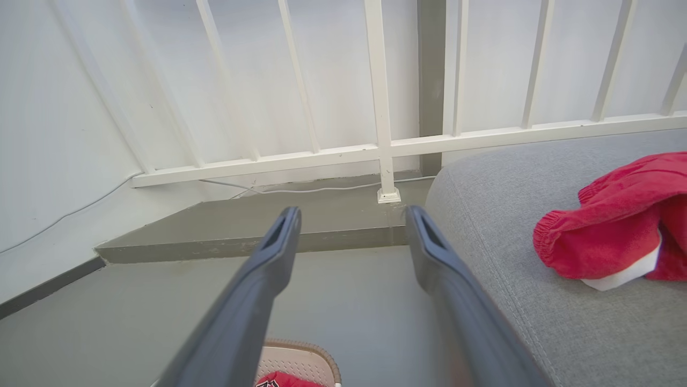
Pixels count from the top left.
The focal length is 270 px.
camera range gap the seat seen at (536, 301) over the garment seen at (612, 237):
4 cm
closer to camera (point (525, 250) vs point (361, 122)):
point (525, 250)
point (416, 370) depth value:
48 cm
